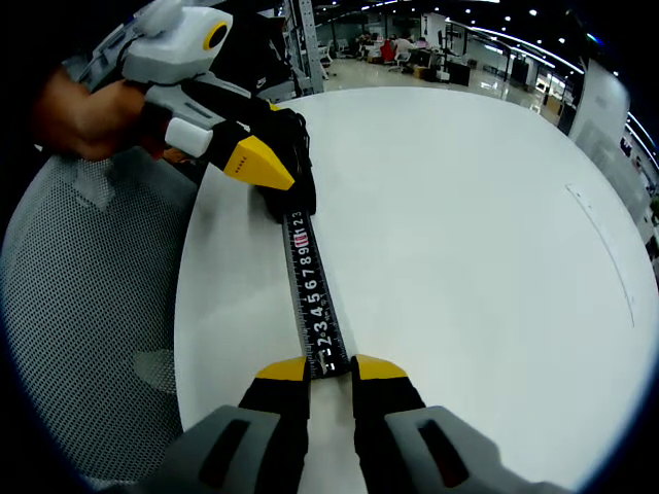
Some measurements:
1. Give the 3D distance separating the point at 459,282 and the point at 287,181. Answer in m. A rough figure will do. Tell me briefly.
Between the point at 459,282 and the point at 287,181, the distance is 0.15 metres.
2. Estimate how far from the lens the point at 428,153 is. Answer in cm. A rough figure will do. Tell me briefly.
The camera is separated from the point at 428,153 by 23 centimetres.
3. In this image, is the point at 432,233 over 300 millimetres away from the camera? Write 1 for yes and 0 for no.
0
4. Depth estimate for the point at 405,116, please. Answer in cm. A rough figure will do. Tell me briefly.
The point at 405,116 sits 30 centimetres from the camera.
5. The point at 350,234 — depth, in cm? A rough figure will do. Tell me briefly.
The camera sees the point at 350,234 at a depth of 18 centimetres.
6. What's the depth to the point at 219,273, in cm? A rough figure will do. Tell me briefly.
The estimated depth of the point at 219,273 from the camera is 17 centimetres.
